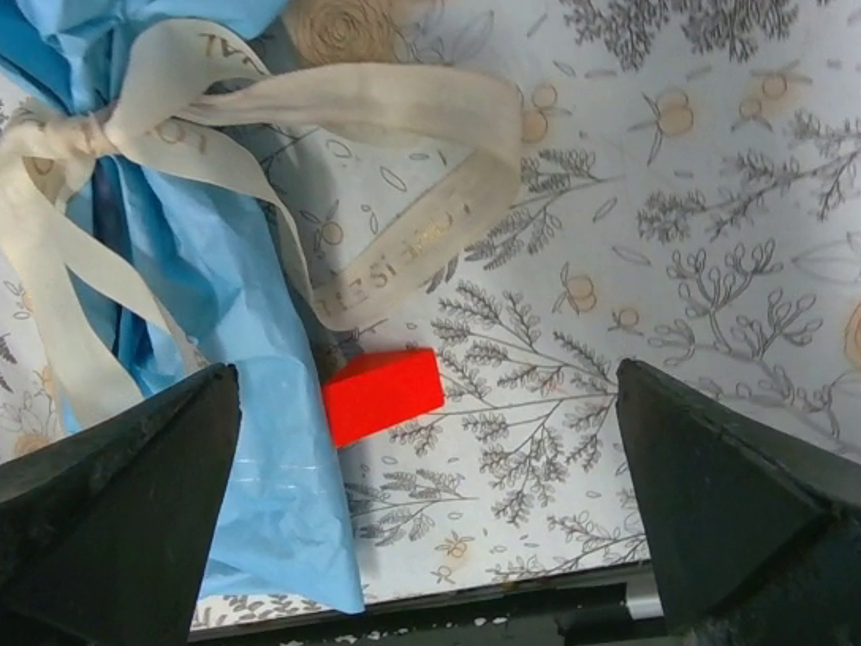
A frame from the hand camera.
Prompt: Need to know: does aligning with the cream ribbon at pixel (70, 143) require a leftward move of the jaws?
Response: Yes.

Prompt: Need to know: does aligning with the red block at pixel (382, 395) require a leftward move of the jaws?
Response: Yes.

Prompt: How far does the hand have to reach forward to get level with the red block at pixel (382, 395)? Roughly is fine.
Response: 6 cm.

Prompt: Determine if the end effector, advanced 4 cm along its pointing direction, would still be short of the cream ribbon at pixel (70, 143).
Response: Yes.

